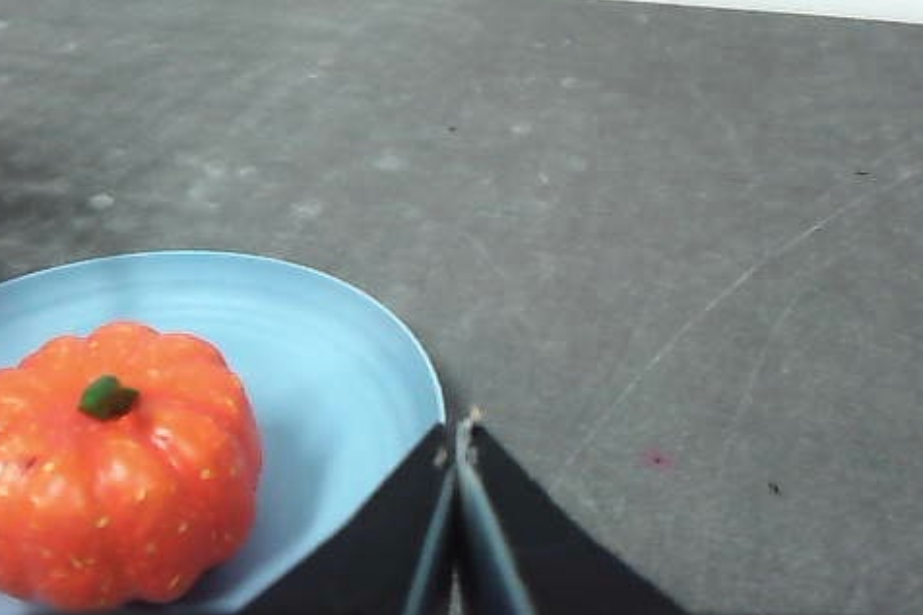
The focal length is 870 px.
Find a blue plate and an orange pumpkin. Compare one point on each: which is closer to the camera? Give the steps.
Blue plate: pixel (340, 381), depth ≈ 31.7 cm
Orange pumpkin: pixel (103, 458), depth ≈ 21.5 cm
Depths: 21.5 < 31.7
Answer: orange pumpkin
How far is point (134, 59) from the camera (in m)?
0.596
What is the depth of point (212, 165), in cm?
46.8
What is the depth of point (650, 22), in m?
0.679
